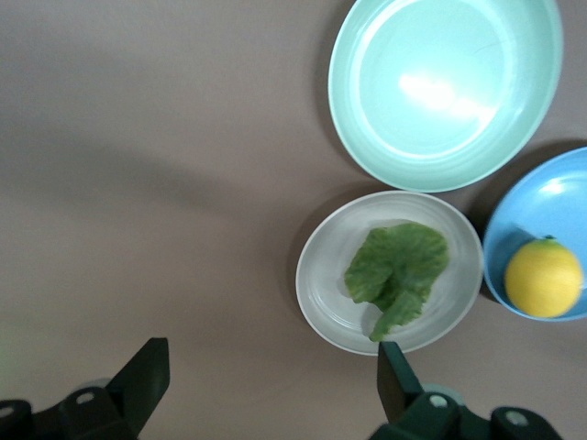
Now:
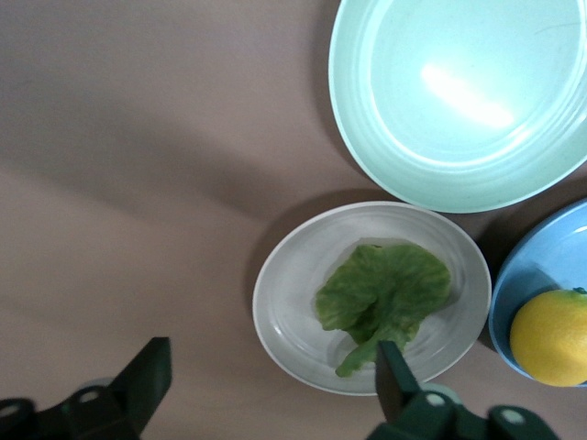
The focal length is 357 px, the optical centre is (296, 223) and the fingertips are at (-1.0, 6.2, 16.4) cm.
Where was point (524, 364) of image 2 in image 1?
[519, 304]
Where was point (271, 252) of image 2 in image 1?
[304, 245]
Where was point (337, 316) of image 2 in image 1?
[363, 290]
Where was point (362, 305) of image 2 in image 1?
[382, 278]
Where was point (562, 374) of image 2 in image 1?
[549, 306]
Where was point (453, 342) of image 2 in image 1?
[460, 298]
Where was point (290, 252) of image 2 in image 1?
[318, 243]
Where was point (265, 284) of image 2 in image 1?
[303, 273]
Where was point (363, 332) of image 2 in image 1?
[386, 301]
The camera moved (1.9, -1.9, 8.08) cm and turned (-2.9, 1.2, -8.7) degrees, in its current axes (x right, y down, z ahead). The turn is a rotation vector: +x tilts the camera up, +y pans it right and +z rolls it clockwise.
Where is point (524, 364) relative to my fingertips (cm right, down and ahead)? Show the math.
Same point in image 1: (519, 304)
Lens distortion: small
With the camera's turn undone = (519, 304) rotated by (2.9, -1.2, 8.7) degrees = (493, 316)
Shift in y = 316 - 364 = -48 px
Pixels from centre = 316 - 223 = 93 px
Depth = (focal length * move down - pixels from centre * move ahead) / shift = (357 * (-1.9) - 93 * 8.08) / (-48) = (-678.3 - 751.44) / (-48) = -1429.74 / (-48) = 29.8 cm
Right of the camera ≈ 19.3 cm
Down from the camera ≈ 11.9 cm
From the fingertips = (right, down, depth) - fingertips = (19.3, 11.9, 29.8) - (-1.0, 6.2, 16.4) = (20.3, 5.7, 13.4) cm
Between the fingers? no
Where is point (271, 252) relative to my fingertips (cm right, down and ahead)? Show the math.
Same point in image 1: (304, 245)
Lens distortion: small
With the camera's turn undone = (304, 245) rotated by (2.9, -1.2, 8.7) degrees = (294, 227)
Shift in y = 227 - 252 = -25 px
Pixels from centre = 227 - 223 = 4 px
Depth = (focal length * move down - pixels from centre * move ahead) / shift = (357 * (-1.9) - 4 * 8.08) / (-25) = (-678.3 - 32.32) / (-25) = -710.62 / (-25) = 28.4 cm
Right of the camera = (x - centre x) * depth / focal length = (271 - 296) * 28.4 / 357 = -2.0 cm
Down from the camera = (y - centre y) * depth / focal length = (252 - 223) * 28.4 / 357 = 2.3 cm
From the fingertips = (right, down, depth) - fingertips = (-2.0, 2.3, 28.4) - (-1.0, 6.2, 16.4) = (-1.0, -3.9, 12.0) cm
Between the fingers? no
